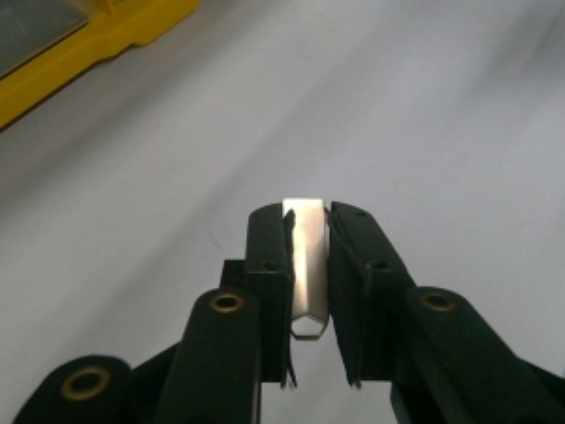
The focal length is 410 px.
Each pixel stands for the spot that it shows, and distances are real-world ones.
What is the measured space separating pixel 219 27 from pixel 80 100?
0.340 ft

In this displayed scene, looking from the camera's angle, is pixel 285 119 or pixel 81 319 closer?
pixel 81 319

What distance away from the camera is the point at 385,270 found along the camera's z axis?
75mm

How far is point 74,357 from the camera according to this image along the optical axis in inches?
6.56

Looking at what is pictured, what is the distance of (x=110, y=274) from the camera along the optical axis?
0.18 metres

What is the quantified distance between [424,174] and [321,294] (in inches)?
6.31

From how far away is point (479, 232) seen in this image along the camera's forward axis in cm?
21.4

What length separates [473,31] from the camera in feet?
0.96

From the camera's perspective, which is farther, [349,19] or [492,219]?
[349,19]

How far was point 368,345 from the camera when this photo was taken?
0.08 metres

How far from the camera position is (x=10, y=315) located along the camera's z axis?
0.17 meters

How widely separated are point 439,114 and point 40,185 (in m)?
0.23

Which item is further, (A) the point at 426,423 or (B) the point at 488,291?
(B) the point at 488,291

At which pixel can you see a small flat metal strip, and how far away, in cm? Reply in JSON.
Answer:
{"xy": [307, 262], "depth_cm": 9.2}

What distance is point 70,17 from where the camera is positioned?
0.718 ft

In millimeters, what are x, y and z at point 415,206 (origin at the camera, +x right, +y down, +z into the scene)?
(69, -3, 218)

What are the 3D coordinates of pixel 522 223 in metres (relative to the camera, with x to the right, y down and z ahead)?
(0.126, 0.006, 0.219)

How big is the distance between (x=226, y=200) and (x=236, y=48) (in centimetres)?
11.4
